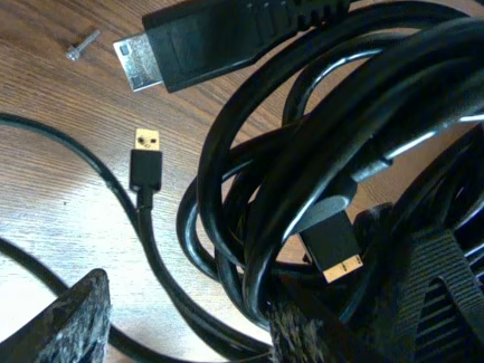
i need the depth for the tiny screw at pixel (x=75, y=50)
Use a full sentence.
From where the picture was taken, the tiny screw at pixel (x=75, y=50) is about 196 mm away.
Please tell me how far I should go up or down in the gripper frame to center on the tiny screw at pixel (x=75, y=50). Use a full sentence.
To line the gripper up with the tiny screw at pixel (x=75, y=50) in its own frame, it must move 40 mm up.
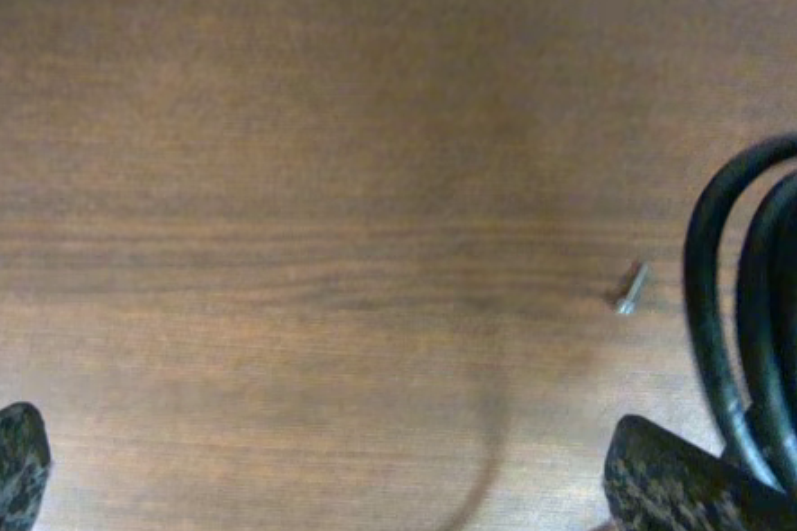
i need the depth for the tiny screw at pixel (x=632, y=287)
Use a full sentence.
From where the picture was taken, the tiny screw at pixel (x=632, y=287) is about 246 mm away.
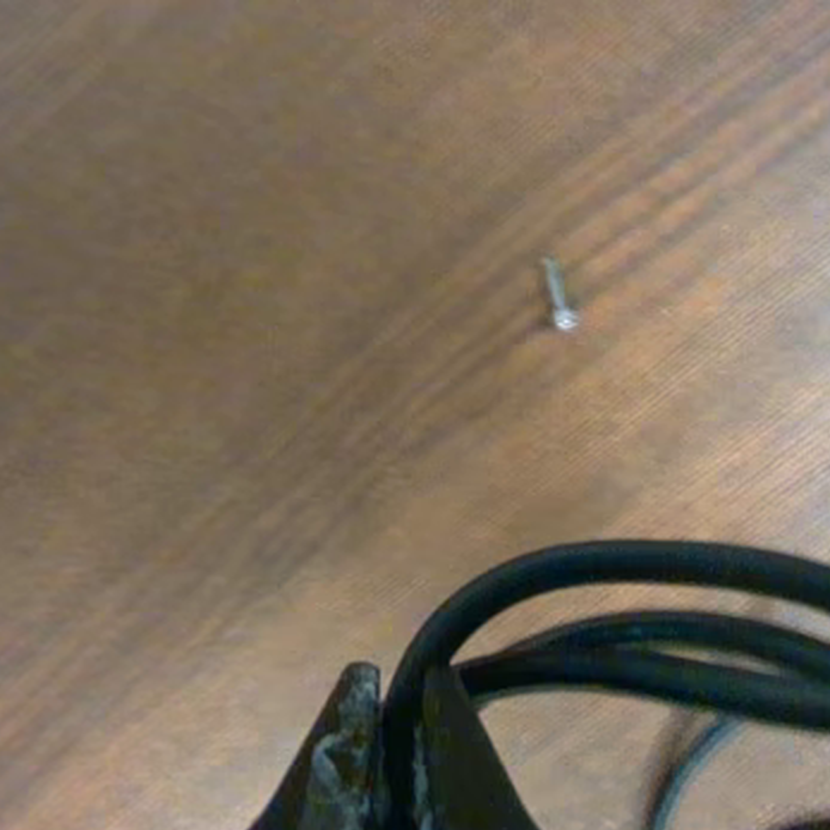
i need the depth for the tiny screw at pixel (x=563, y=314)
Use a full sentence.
From where the picture was taken, the tiny screw at pixel (x=563, y=314) is about 246 mm away.
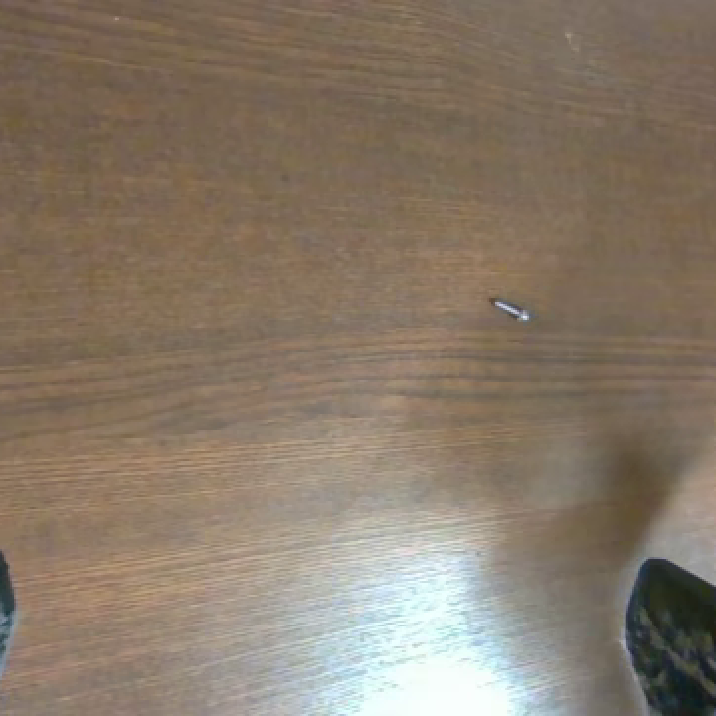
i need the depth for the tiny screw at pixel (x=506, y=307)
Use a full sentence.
From where the picture was taken, the tiny screw at pixel (x=506, y=307) is about 374 mm away.
